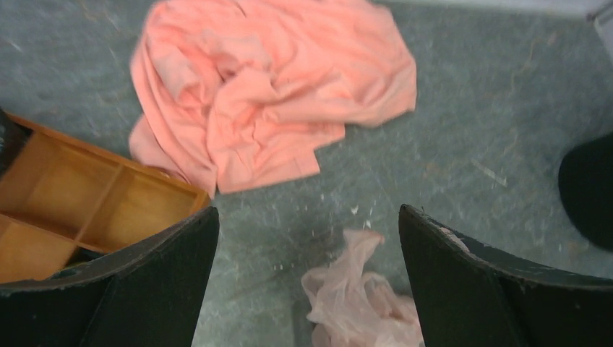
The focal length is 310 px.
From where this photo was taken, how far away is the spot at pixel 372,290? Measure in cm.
32.7
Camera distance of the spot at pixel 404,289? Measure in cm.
39.3
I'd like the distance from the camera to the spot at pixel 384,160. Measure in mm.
436
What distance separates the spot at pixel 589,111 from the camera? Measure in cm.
56.3
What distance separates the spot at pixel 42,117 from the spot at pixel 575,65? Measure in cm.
85.5
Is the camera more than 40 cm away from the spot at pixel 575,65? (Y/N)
Y
